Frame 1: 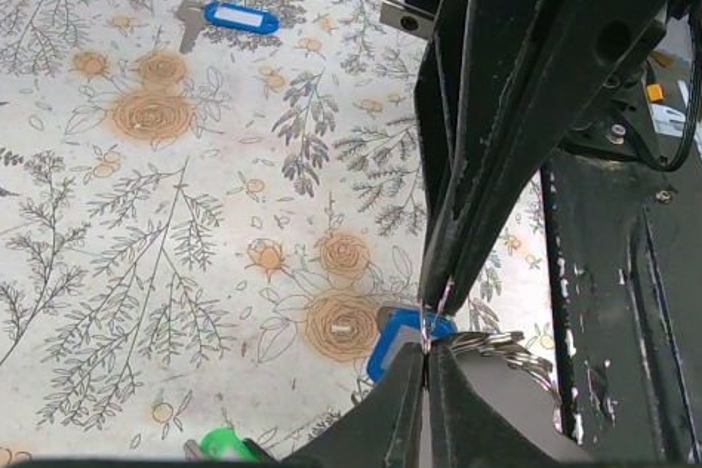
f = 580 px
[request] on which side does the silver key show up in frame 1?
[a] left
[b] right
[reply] a
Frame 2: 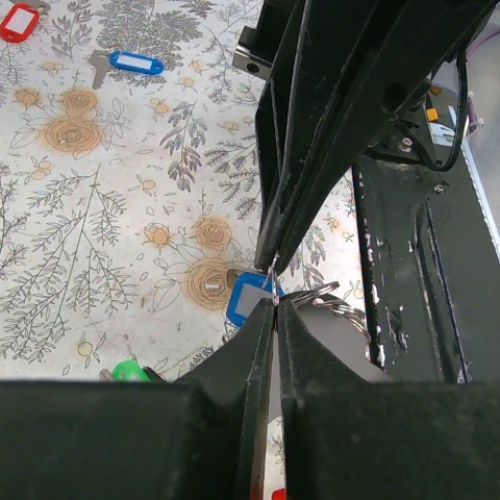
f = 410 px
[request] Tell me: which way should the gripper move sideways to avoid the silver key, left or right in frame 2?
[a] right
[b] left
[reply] a
